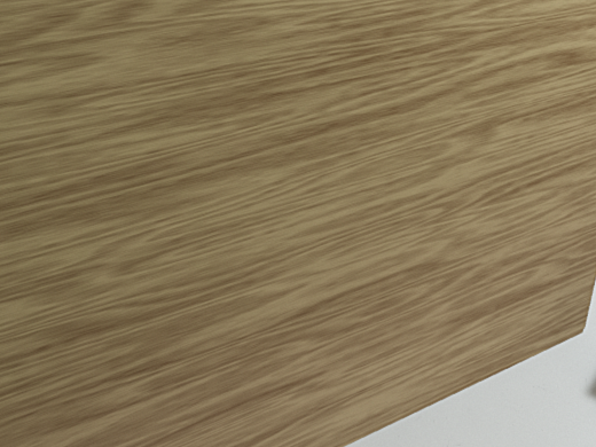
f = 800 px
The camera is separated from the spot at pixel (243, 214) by 18.3 inches.
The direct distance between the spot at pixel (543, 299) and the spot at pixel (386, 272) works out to 7.5 inches.
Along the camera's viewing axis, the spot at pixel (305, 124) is 18.0 inches out.
